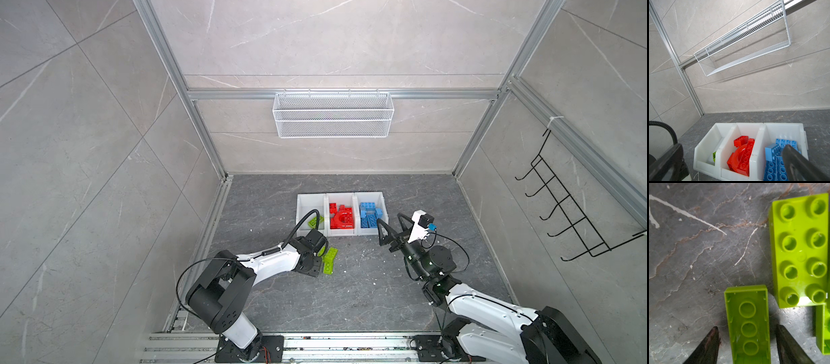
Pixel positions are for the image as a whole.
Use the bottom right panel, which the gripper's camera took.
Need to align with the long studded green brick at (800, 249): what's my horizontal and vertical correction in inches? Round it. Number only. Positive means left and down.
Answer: -1, -3
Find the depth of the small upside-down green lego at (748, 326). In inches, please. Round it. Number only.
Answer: 3
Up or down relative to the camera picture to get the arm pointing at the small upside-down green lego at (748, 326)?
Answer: up
